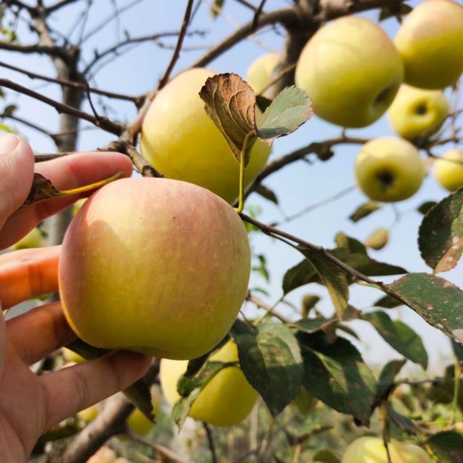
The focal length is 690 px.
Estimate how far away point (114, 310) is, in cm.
29.1
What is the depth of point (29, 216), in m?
0.373
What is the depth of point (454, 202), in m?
0.346
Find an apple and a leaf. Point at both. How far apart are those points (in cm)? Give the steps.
Apple: at (155, 268), depth ≈ 28.9 cm
Leaf: at (52, 192), depth ≈ 30.9 cm
Offset in the image plane ≈ 5.8 cm
Depth offset = 30.9 − 28.9 = 2.0 cm
Straight-line distance = √(offset in the image plane² + depth offset²) = √(5.8² + 2.0²) = 6.1 cm
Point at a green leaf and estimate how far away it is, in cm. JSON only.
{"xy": [270, 361], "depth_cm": 35.0}
